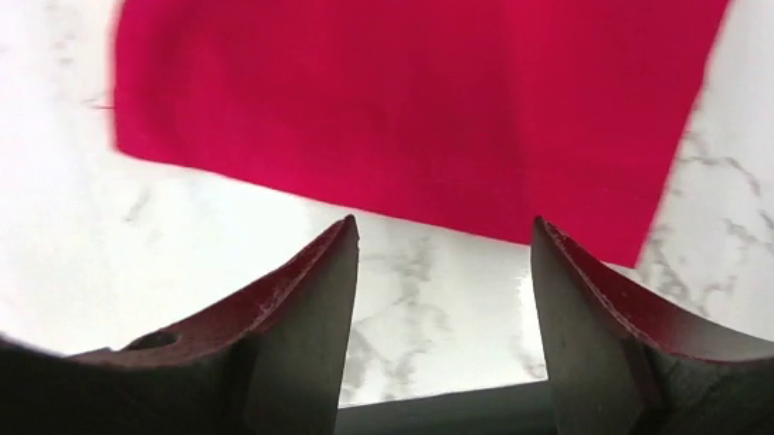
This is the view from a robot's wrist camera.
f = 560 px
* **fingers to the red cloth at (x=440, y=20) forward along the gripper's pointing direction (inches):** 2.4
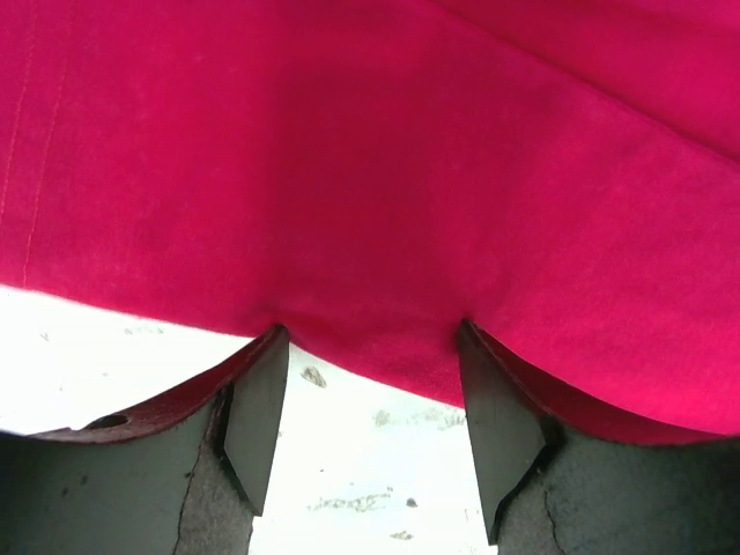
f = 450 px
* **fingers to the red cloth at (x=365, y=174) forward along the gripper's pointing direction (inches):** 0.8
